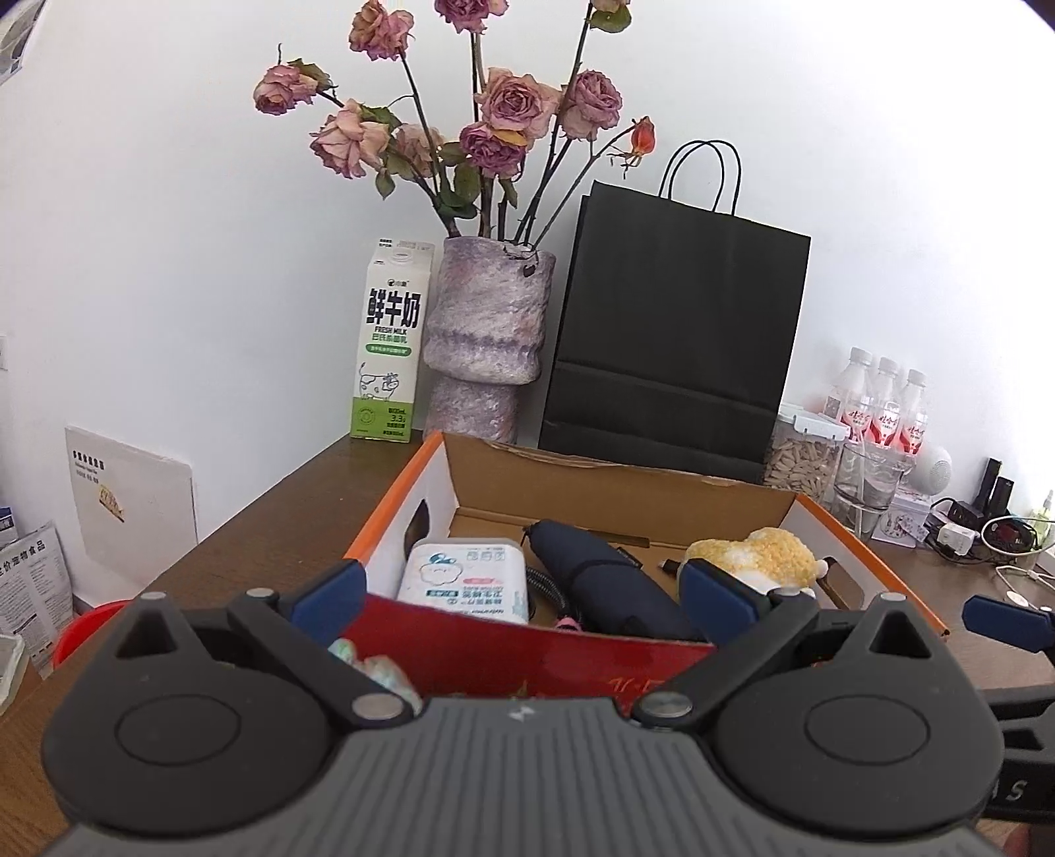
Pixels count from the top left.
Operator: Could you tell me the width of the milk carton at <390, 343>? [cm] Answer in JSON.
Robot: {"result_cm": 7.1}
Operator: Which object, the white wipes pack at <472, 581> or the yellow-and-white plush toy at <759, 558>, has more distance to the camera? Answer in JSON.
Robot: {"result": "yellow-and-white plush toy"}
Operator: I want to know how far the black paper bag at <673, 330> is from the camera. [cm] Answer in JSON.
Robot: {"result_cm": 49.0}
